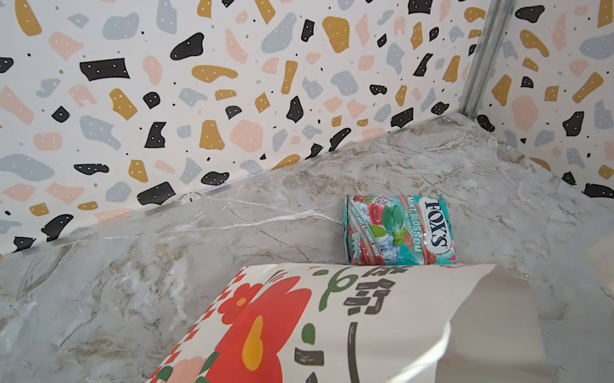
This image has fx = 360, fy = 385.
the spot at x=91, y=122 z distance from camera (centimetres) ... 48.6
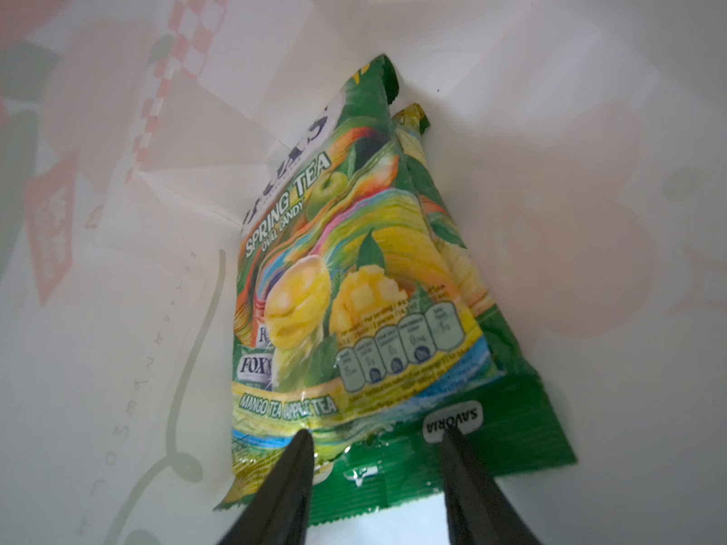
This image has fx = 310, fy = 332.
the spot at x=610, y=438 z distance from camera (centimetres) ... 10.2
